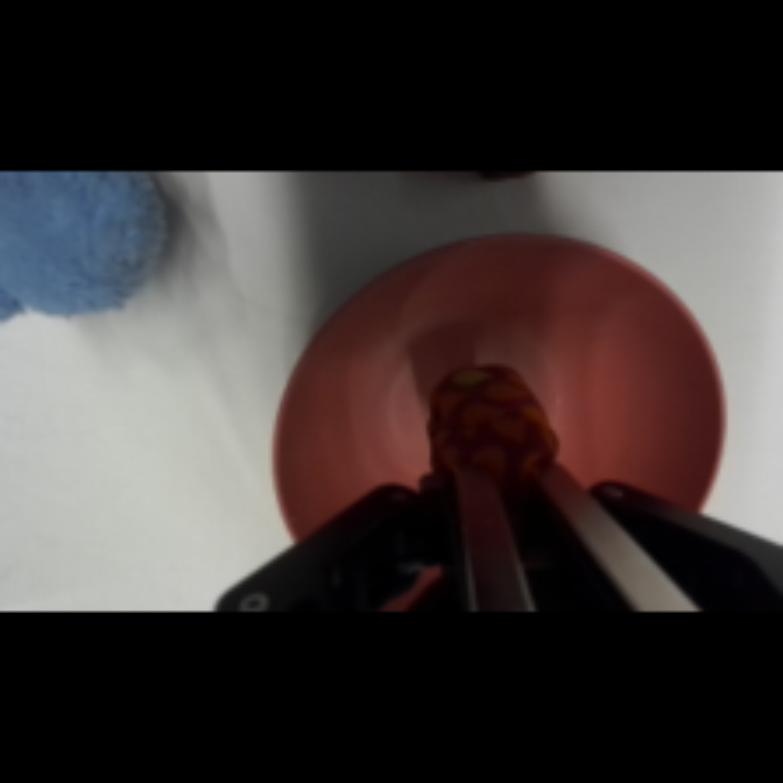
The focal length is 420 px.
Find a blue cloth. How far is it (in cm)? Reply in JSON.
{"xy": [78, 239], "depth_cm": 13.0}
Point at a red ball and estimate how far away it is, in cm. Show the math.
Location: (491, 421)
Opposite edges: (431, 410), (556, 442)
Span in pixels = √((556 − 431)² + (442 − 410)²) = 129 px
Actual span ≈ 3.8 cm
Depth = focal length × actual span ÷ span in pixels = 420 × 3.8 ÷ 129 = 12.4 cm
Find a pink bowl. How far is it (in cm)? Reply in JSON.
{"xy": [602, 351], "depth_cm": 18.7}
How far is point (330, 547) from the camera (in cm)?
9.2
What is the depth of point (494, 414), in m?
0.12
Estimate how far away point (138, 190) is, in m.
0.13
